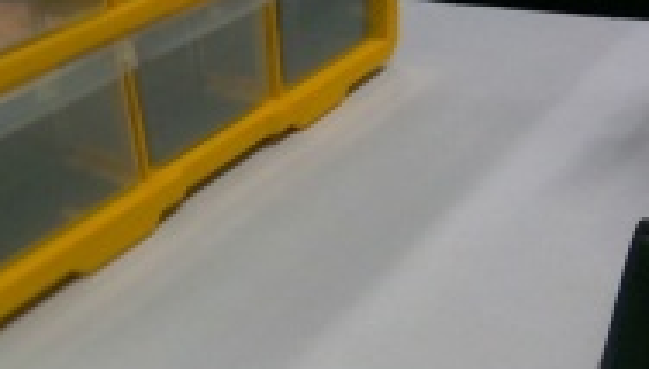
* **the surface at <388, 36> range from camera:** 572mm
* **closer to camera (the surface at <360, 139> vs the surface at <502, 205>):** the surface at <502, 205>
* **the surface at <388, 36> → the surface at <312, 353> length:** 315mm
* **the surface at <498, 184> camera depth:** 435mm
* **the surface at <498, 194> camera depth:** 426mm
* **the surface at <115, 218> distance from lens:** 372mm
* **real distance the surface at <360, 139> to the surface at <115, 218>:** 178mm
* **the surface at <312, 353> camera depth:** 318mm
